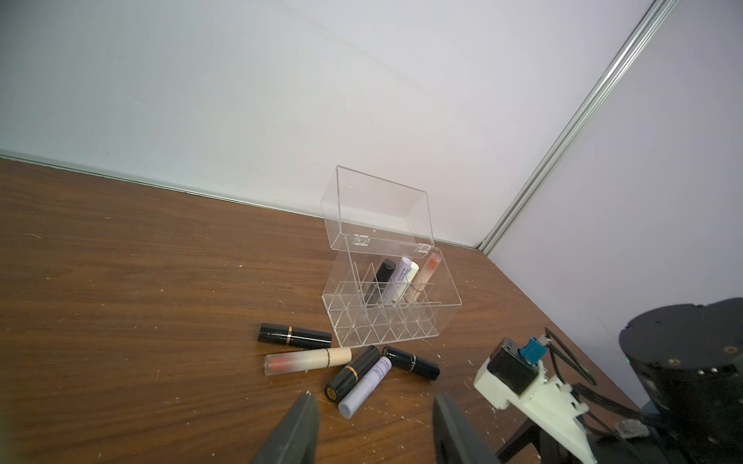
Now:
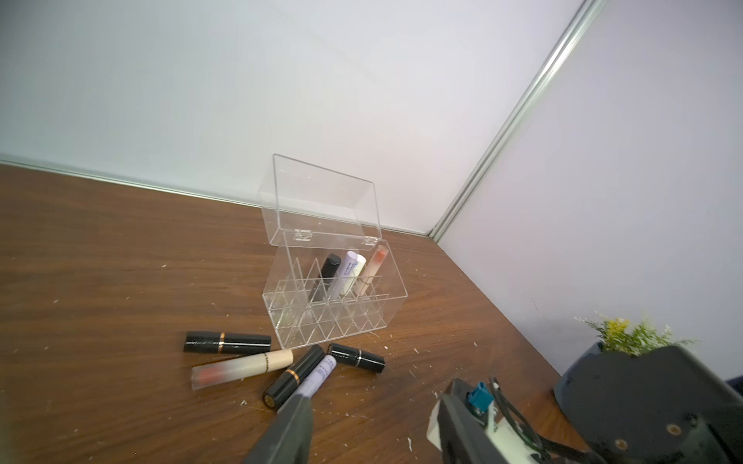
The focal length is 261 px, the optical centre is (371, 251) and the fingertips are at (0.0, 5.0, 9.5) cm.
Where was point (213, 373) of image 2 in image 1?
[283, 362]
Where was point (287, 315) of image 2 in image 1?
[344, 316]
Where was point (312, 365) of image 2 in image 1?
[369, 364]
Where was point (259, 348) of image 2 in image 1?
[321, 344]
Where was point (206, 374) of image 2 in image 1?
[276, 362]
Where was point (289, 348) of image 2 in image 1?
[348, 347]
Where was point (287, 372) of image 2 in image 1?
[347, 368]
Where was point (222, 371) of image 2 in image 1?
[290, 361]
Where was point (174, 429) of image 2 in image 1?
[251, 409]
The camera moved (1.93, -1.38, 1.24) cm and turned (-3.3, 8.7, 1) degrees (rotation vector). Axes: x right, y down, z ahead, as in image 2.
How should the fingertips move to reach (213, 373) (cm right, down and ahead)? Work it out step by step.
Match in image 1: (283, 362)
Lens distortion: small
Corrected for the turn = (283, 362) rotated by (3.3, -8.7, -1) degrees = (241, 353)
Shift in x = 241 − 213 = 28 px
Pixels from centre = 241 − 371 = -130 px
Depth = (focal length × move right − pixels from centre × move ahead) ÷ shift = (261 × 1.93 − (-130) × 1.24) ÷ 28 = (503.73 − (-161.2)) ÷ 28 = 664.93 ÷ 28 = 23.7 cm
Right of the camera ≈ -14.4 cm
Down from the camera ≈ 10.4 cm
Offset = (right, down, depth) − fingertips = (-14.4, 10.4, 23.7) − (0.0, 5.0, 9.5) = (-14.4, 5.4, 14.2) cm
Between the fingers? no
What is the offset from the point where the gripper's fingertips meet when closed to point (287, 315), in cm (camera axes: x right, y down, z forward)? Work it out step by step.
Match in image 1: (344, 316)
Lens distortion: small
Corrected for the turn = (344, 316) rotated by (3.3, -8.7, -1) degrees = (305, 303)
Shift in x = 305 − 287 = 18 px
Pixels from centre = 305 − 371 = -66 px
Depth = (focal length × move right − pixels from centre × move ahead) ÷ shift = (261 × 1.93 − (-66) × 1.24) ÷ 18 = (503.73 − (-81.84)) ÷ 18 = 585.57 ÷ 18 = 32.5 cm
Right of the camera ≈ -10.5 cm
Down from the camera ≈ 7.5 cm
Offset = (right, down, depth) − fingertips = (-10.5, 7.5, 32.5) − (0.0, 5.0, 9.5) = (-10.5, 2.5, 23.0) cm
Between the fingers? no
